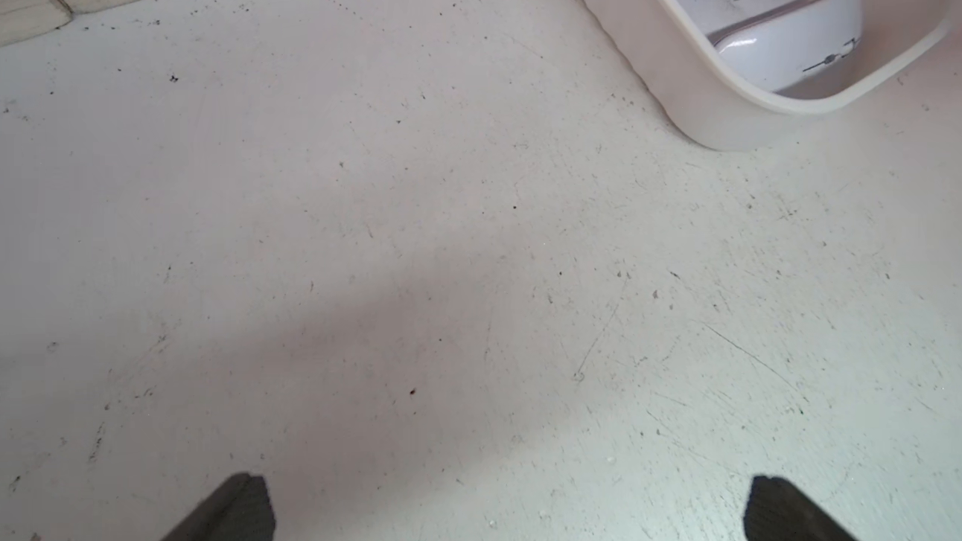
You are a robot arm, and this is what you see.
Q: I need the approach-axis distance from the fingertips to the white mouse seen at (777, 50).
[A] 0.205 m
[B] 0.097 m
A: A
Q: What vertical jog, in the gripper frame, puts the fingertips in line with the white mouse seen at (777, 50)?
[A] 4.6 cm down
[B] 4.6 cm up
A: B
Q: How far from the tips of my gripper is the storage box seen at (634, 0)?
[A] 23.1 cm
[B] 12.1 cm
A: A
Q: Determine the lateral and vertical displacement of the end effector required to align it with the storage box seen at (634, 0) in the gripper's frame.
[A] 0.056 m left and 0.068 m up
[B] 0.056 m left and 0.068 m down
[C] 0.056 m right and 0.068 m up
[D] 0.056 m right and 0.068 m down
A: C
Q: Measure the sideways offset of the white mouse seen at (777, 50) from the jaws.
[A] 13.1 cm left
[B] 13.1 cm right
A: B
